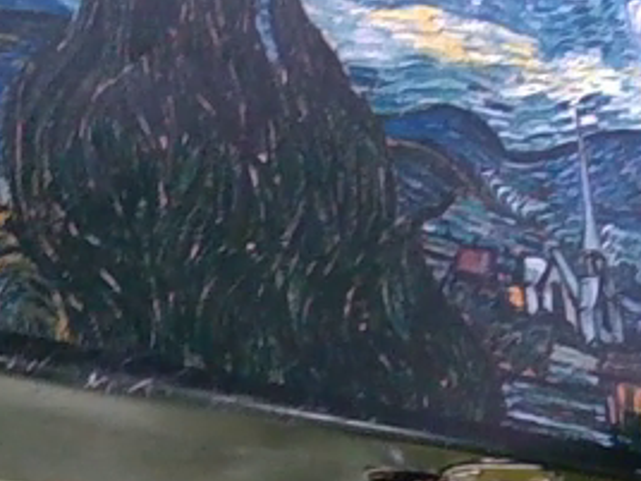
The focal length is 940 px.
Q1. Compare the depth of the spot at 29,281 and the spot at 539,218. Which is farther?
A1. The spot at 539,218.

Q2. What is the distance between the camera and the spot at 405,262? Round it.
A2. 15 centimeters.

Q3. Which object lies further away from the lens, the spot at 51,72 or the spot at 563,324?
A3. The spot at 563,324.

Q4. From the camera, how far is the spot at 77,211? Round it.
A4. 12 centimeters.

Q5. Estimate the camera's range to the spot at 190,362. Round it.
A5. 12 centimeters.

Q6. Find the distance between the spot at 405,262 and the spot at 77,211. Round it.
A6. 5 centimeters.

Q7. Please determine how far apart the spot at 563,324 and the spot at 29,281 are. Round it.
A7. 9 centimeters.

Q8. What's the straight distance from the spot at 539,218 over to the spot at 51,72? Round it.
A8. 9 centimeters.

